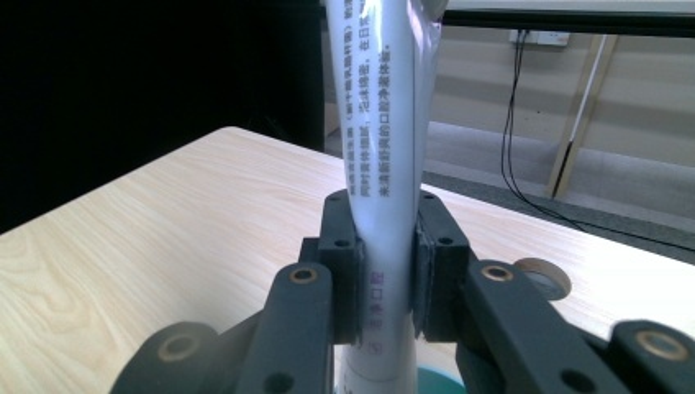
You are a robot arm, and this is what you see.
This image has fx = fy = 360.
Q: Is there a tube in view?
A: yes
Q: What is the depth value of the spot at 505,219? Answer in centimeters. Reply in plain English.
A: 38.3 centimeters from the camera.
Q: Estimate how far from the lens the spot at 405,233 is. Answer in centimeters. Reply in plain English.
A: The spot at 405,233 sits about 8.3 centimeters away.
